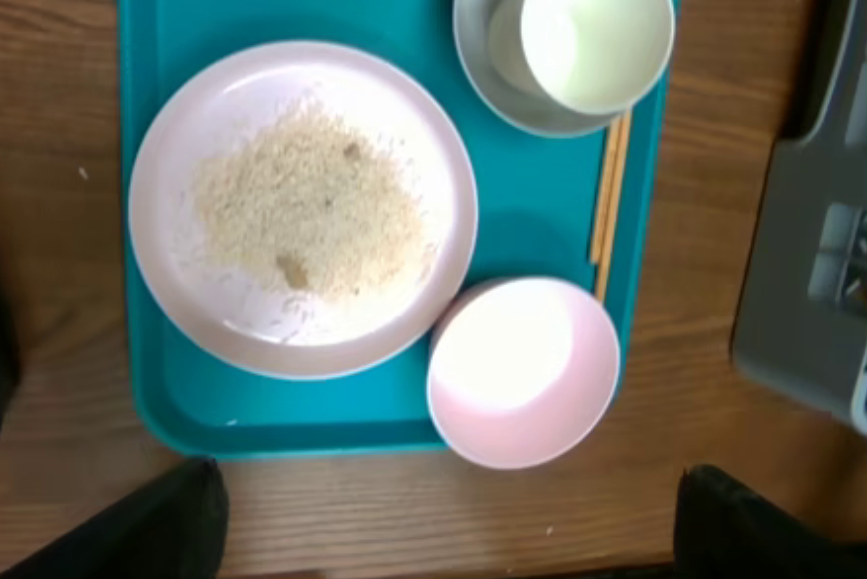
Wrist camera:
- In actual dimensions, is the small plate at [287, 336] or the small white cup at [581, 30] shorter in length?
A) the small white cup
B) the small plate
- A)
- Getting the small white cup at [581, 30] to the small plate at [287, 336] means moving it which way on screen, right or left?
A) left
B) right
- A)
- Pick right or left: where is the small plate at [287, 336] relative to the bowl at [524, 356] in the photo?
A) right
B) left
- B)
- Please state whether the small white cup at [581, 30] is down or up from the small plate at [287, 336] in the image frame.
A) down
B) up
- B)
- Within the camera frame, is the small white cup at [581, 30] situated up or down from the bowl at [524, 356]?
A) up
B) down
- A)
